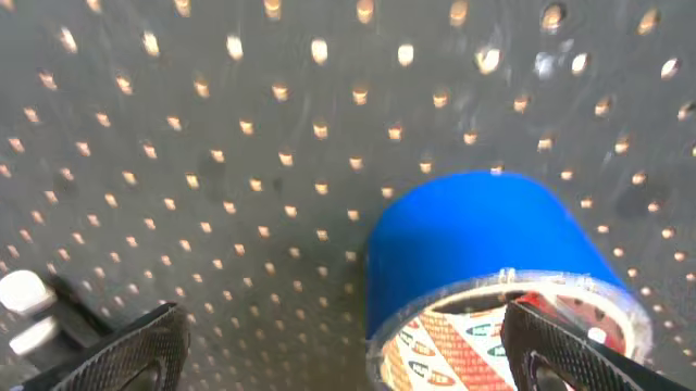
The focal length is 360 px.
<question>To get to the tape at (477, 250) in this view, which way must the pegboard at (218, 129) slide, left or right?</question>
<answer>right</answer>
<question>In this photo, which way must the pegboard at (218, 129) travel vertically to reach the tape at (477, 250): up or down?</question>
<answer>down</answer>
